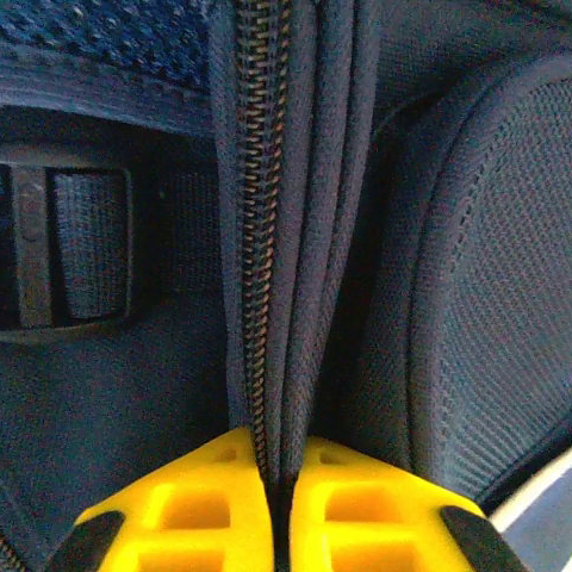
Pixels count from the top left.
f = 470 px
Would you say the end effector should go up or down, in its camera view, to point directly at the zipper @ [262, 20]?
Options: up | down
up
